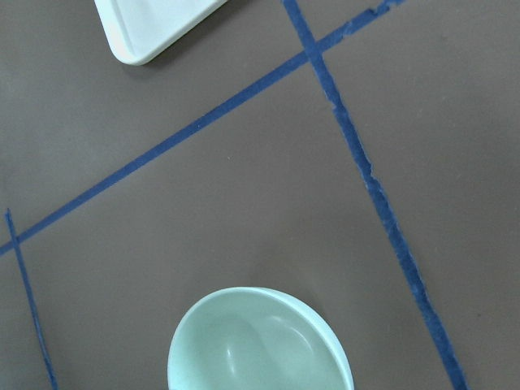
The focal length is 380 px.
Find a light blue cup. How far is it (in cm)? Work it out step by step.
Pixel: (244, 337)
Edges: (173, 338), (336, 338)
Size in the image = 336 - 173 = 163 px
Real size ≈ 11.7 cm
Depth = focal length * real size / size in the image = 380 * 11.7 / 163 = 27.3 cm
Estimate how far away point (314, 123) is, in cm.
28.5
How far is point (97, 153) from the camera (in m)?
0.39
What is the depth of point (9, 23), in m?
0.45
